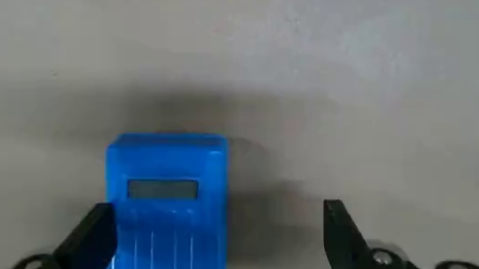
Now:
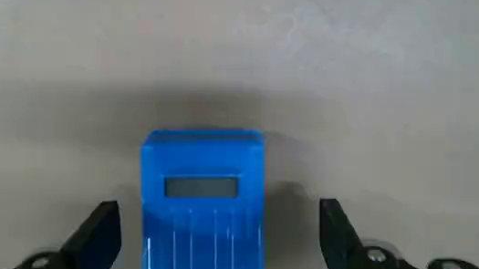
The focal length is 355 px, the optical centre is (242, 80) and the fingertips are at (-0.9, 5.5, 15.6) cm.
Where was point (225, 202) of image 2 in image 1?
[185, 204]
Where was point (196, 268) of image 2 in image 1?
[157, 268]
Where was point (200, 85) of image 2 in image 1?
[169, 89]
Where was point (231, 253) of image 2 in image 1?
[190, 254]
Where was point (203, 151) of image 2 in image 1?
[165, 155]
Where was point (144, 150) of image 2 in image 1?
[110, 153]
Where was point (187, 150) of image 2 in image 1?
[150, 154]
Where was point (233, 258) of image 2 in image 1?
[192, 259]
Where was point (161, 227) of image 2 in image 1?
[124, 227]
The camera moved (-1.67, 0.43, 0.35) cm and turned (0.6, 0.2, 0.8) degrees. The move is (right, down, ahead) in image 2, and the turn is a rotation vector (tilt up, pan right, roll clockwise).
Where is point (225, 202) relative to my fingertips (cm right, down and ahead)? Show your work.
In image 1: (185, 204)
Lens distortion: small
Corrected for the turn = (185, 204) rotated by (-0.6, -0.2, -0.8) degrees = (185, 209)
Shift in x = 185 - 225 = -40 px
Pixels from centre = 185 - 242 = -57 px
Depth = (focal length * move right - pixels from centre * move ahead) / shift = (355 * (-1.67) - (-57) * 0.35) / (-40) = (-592.85 - (-19.95)) / (-40) = -572.9 / (-40) = 14.3 cm
Right of the camera = (x - centre x) * depth / focal length = (225 - 242) * 14.3 / 355 = -0.7 cm
Down from the camera = (y - centre y) * depth / focal length = (202 - 80) * 14.3 / 355 = 4.9 cm
Offset = (right, down, depth) - fingertips = (-0.7, 4.9, 14.3) - (-0.9, 5.5, 15.6) = (0.2, -0.6, -1.3) cm
If I closed now, would that point be between the fingertips? yes
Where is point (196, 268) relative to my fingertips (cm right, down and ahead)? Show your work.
In image 1: (157, 268)
Lens distortion: small
Corrected for the turn = (157, 268) rotated by (-0.6, -0.2, -0.8) degrees = (158, 274)
Shift in x = 158 - 196 = -38 px
Pixels from centre = 158 - 242 = -84 px
Depth = (focal length * move right - pixels from centre * move ahead) / shift = (355 * (-1.67) - (-84) * 0.35) / (-38) = (-592.85 - (-29.4)) / (-38) = -563.45 / (-38) = 14.8 cm
Right of the camera ≈ -1.9 cm
Down from the camera ≈ 8.0 cm
Offset = (right, down, depth) - fingertips = (-1.9, 8.0, 14.8) - (-0.9, 5.5, 15.6) = (-1.0, 2.5, -0.8) cm
If I closed now, would that point be between the fingertips? no
